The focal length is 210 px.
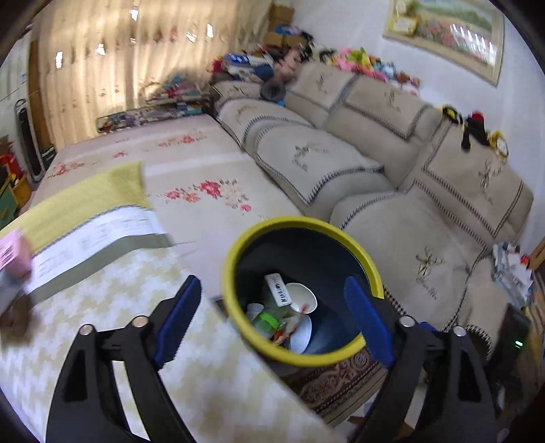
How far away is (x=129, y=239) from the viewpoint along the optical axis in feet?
0.637

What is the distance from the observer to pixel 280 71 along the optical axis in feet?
5.622

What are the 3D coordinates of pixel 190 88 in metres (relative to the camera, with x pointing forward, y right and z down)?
(2.005, -0.964, -1.653)

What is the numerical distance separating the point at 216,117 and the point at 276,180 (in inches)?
45.37

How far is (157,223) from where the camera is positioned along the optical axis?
23.6 cm

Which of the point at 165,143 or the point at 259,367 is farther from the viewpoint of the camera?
the point at 165,143

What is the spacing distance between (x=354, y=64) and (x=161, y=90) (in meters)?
2.114

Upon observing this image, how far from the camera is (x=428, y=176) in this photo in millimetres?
899

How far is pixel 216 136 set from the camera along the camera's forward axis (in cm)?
164.1

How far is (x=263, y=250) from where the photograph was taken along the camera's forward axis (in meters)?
0.350

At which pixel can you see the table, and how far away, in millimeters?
[102,300], 148 millimeters

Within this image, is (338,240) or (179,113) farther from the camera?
(179,113)

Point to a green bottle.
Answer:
(267, 322)

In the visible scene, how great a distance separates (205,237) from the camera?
900 mm

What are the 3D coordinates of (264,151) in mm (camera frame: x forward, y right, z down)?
(1209, -39, -440)

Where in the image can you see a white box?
[279,290]

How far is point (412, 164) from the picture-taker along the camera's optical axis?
3.287ft

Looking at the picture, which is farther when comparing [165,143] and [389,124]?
[165,143]

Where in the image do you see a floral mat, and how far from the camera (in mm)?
[191, 170], 1232 mm

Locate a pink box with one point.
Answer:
[14, 256]

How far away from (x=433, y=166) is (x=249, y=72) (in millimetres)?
1828

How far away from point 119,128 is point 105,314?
7.756 ft

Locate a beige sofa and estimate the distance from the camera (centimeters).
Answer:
[392, 153], 107.0 centimeters
